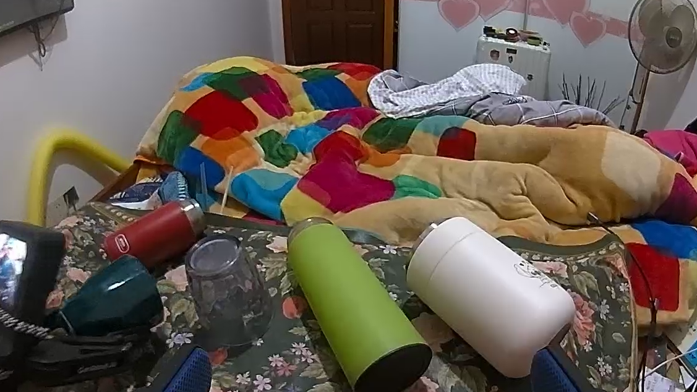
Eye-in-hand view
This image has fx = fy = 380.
Which direction should the white flask be pushed, toward the camera or away from the camera, so it ends up the same distance from the lens as the red bottle @ [167, 231]? Format: JSON
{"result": "away from the camera"}
Would denying that the red bottle @ [167, 231] is to the right of the green bottle @ [380, 351] be a mistake? Format: JSON
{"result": "no"}
Would the test x > width / 2 evaluate to true for the white flask? Format: JSON
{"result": "yes"}
If we keep only the pixel columns to the left of the white flask's center, is the green bottle @ [380, 351]'s center kept? Format: JSON
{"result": "yes"}
In a depth map from this camera where larger values mean farther, would the white flask have a smaller value than the red bottle @ [167, 231]? Format: JSON
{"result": "yes"}
